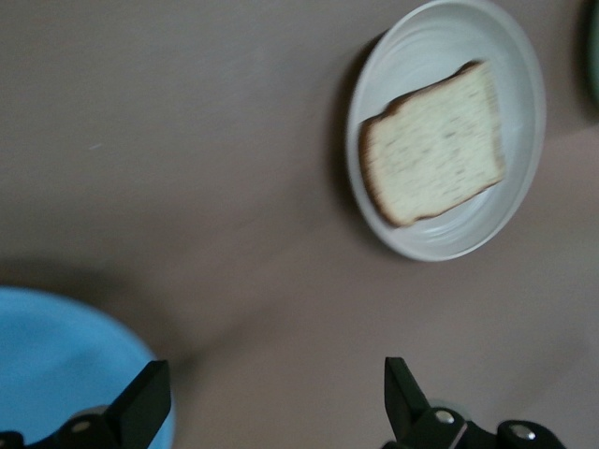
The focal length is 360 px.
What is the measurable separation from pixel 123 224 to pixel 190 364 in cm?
11.0

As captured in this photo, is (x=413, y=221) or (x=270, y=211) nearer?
(x=270, y=211)

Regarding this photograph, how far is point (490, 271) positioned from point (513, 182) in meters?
0.094

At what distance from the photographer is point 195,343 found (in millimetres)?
257

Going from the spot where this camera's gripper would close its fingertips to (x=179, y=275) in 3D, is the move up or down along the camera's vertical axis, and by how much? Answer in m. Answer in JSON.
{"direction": "up", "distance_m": 0.031}

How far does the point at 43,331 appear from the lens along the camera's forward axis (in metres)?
0.205

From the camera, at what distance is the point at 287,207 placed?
0.875 feet

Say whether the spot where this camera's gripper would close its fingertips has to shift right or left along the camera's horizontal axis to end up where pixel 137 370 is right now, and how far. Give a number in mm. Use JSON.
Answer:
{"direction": "left", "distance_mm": 94}

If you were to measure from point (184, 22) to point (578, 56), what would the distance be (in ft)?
1.259

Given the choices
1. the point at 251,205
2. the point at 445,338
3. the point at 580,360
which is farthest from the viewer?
the point at 580,360

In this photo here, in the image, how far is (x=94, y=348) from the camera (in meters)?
0.217

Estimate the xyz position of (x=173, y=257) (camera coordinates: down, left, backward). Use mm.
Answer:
(19, 85, -240)

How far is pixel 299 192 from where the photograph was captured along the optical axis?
0.268 m

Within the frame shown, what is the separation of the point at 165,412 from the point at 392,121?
23.1 centimetres

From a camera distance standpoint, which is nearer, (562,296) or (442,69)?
(442,69)

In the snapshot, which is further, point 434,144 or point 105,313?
point 434,144

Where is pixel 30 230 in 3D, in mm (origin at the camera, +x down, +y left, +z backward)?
(1, 154, -204)

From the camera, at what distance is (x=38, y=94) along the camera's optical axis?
0.194m

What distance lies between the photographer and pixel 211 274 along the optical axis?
25.3 cm

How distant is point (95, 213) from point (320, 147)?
15.5 cm

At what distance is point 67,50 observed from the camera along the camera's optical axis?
195 mm

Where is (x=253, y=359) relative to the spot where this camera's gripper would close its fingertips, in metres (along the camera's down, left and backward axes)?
(0.039, 0.028, -0.115)

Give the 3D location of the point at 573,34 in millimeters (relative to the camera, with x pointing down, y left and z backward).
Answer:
(-192, -267, -355)

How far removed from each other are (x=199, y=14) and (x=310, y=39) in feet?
0.244

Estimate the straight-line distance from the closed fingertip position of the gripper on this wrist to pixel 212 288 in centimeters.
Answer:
10.7

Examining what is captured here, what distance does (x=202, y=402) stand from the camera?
0.268 meters

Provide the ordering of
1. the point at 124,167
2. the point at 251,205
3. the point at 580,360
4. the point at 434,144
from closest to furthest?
the point at 124,167 → the point at 251,205 → the point at 434,144 → the point at 580,360
